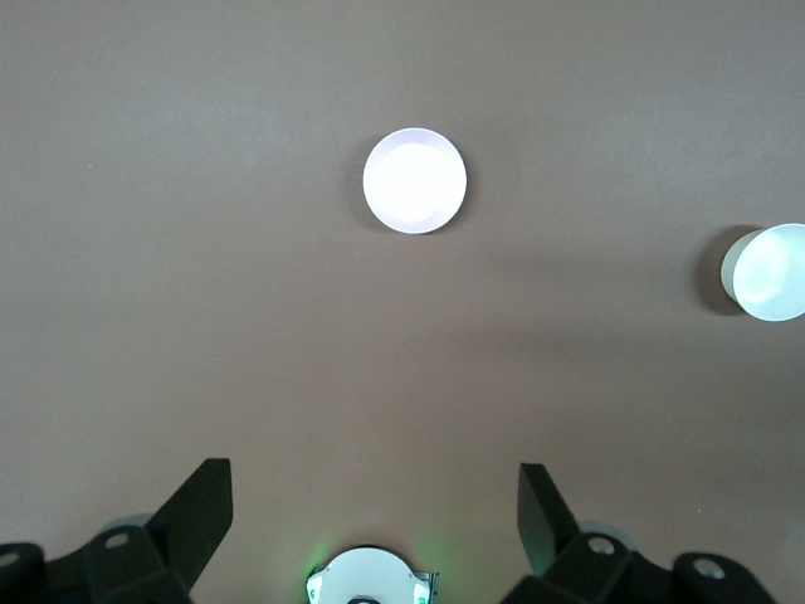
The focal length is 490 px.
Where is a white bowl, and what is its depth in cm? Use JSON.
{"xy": [415, 173], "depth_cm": 60.0}
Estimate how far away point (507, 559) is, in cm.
73.0
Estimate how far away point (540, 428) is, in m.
0.675
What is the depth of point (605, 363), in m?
0.652
